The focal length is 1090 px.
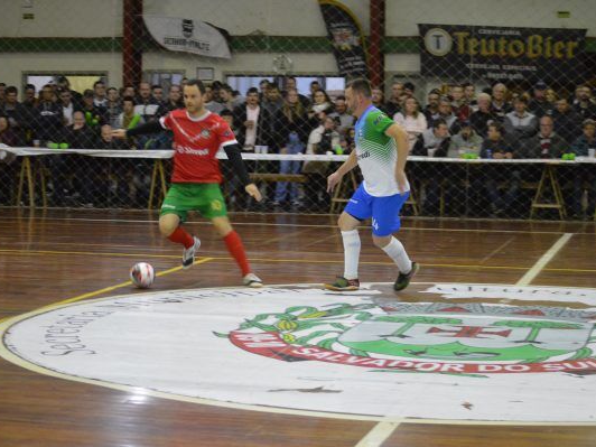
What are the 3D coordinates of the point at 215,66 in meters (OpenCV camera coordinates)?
(-1.47, -2.79, 19.39)

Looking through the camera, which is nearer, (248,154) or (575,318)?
(575,318)

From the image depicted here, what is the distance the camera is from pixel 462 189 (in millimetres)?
14526

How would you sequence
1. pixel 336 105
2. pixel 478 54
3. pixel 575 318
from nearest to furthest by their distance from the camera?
1. pixel 575 318
2. pixel 336 105
3. pixel 478 54

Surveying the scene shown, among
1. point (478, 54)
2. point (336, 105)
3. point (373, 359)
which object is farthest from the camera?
point (478, 54)

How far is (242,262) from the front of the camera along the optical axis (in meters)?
7.54

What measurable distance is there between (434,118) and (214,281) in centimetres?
728

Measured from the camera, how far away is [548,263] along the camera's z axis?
9.13 m

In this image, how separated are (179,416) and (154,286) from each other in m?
3.63

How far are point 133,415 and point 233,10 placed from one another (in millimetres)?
16041

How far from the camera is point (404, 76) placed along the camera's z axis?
18647mm

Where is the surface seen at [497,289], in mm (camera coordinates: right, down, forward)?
(1346, 445, 7352)

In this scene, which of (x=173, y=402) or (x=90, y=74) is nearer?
(x=173, y=402)

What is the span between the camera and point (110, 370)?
4.62 m

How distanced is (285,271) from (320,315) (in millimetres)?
2290

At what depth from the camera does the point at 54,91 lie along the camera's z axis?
15875mm

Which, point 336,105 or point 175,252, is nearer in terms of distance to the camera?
point 175,252

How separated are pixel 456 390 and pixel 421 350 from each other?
808mm

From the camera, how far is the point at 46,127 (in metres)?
15.5

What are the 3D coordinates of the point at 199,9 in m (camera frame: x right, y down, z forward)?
(-1.73, -3.77, 19.17)

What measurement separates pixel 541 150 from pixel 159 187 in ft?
17.7

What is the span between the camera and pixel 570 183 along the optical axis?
14260 mm

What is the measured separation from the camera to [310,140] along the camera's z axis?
573 inches
